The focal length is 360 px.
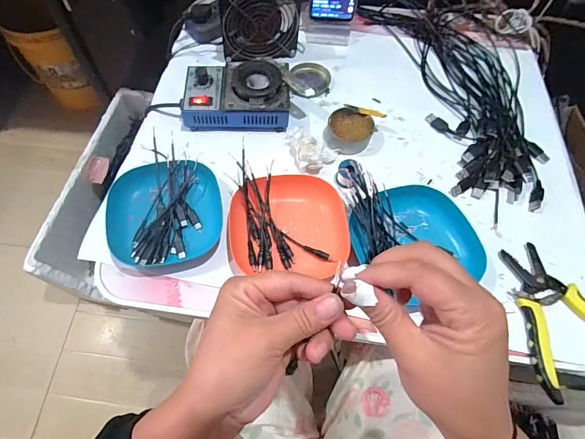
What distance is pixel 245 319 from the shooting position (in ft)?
0.78

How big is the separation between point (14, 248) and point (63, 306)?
217 millimetres

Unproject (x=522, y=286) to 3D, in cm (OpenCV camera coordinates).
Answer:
(26.0, 7.7, 44.3)

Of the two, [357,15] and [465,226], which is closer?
[465,226]

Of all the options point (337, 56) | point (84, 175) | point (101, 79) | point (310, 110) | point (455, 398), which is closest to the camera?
point (455, 398)

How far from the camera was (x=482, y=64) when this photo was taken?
0.60 meters

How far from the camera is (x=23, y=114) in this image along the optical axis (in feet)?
3.83

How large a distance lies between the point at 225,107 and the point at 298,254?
0.23 meters

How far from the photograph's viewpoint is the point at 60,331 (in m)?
0.87

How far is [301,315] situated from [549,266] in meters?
0.38

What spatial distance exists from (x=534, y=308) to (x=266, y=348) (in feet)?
1.13

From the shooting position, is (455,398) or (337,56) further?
(337,56)

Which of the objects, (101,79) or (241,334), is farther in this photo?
(101,79)

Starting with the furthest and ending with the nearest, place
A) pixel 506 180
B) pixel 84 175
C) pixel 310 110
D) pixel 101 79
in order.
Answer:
pixel 101 79 → pixel 84 175 → pixel 310 110 → pixel 506 180

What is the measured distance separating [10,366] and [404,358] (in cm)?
101.9

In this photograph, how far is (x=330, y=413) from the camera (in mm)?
505

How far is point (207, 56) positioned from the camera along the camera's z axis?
596mm

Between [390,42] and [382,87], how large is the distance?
0.11 meters

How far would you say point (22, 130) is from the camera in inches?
46.04

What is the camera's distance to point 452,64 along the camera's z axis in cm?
60.5

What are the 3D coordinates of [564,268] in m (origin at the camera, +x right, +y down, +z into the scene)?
(0.323, 0.059, 0.469)

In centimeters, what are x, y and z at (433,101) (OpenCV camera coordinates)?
(21.0, -17.8, 57.2)

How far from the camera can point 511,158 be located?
0.51 meters
